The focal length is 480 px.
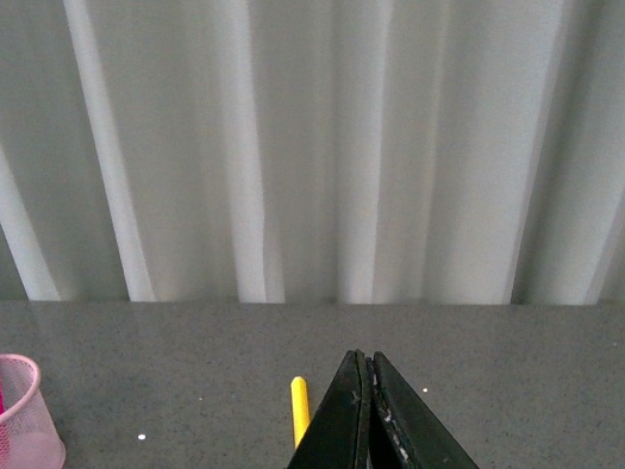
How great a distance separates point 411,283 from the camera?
67.4cm

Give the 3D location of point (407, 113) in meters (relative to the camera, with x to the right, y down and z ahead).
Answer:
(0.108, -0.137, 0.546)

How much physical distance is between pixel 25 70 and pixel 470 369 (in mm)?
602

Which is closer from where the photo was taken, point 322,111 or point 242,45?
point 242,45

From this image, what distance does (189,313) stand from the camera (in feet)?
2.050

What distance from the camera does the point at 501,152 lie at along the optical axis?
21.60 inches

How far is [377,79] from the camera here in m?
0.515

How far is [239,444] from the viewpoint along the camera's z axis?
1.413 ft

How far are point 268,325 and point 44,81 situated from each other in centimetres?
38.9

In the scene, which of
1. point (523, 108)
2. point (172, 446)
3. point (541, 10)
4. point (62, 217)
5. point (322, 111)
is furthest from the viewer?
point (62, 217)

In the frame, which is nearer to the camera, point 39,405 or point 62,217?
point 39,405

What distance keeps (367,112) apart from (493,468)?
380 mm

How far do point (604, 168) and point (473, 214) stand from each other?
0.153 metres

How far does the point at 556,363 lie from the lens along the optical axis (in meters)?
0.528

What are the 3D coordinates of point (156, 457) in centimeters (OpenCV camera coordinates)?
(-14.2, 20.3, 41.9)

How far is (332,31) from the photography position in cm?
52.2

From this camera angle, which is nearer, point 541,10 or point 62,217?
point 541,10

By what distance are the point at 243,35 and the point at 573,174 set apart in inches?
16.29

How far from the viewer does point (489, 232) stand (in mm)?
596

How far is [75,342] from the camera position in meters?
0.573

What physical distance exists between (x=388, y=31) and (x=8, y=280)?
24.40 inches

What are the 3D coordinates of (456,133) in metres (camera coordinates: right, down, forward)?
(0.170, -0.119, 0.565)

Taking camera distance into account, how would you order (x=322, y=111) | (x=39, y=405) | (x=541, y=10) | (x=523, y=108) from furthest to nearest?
1. (x=322, y=111)
2. (x=523, y=108)
3. (x=541, y=10)
4. (x=39, y=405)
